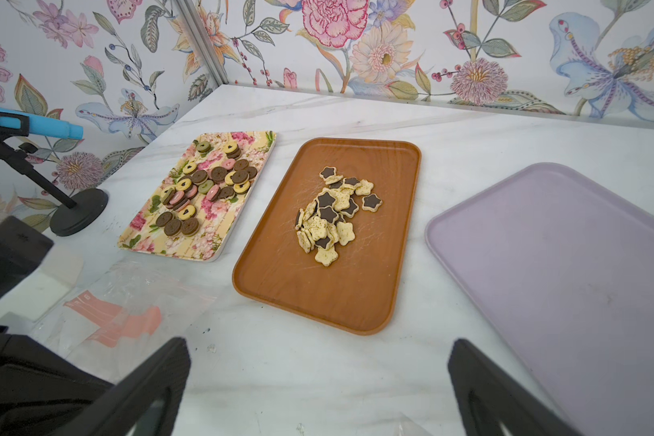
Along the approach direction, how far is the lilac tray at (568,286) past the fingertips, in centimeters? Close to 15.9 centimeters.
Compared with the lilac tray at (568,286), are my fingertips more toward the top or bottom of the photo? The fingertips are nearer the bottom of the photo than the lilac tray at (568,286).
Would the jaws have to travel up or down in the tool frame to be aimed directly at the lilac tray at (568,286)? It's down.
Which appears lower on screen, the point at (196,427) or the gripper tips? In the shot, the point at (196,427) appears lower than the gripper tips.
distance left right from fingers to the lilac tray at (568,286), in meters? About 0.263 meters right, I think.
